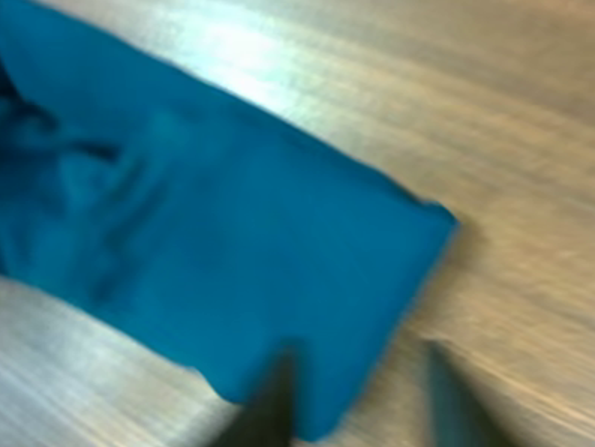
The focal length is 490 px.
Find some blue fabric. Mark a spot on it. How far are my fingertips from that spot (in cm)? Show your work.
Where the fingertips would meet: at (370, 360), depth ≈ 9.5 cm
Blue fabric: at (101, 182), depth ≈ 31.6 cm
Forward = object depth - fingertip depth = 31.6 - 9.5 = 22.1 cm
Right of the fingertips ≈ -17.6 cm
Down from the fingertips ≈ -3.5 cm
Straight-line distance = √(forward² + right² + down²) = √(22.1² + (-17.6)² + (-3.5)²) = 28.5 cm
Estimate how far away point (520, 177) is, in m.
0.268
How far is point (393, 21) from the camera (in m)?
0.294
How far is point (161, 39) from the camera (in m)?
0.332
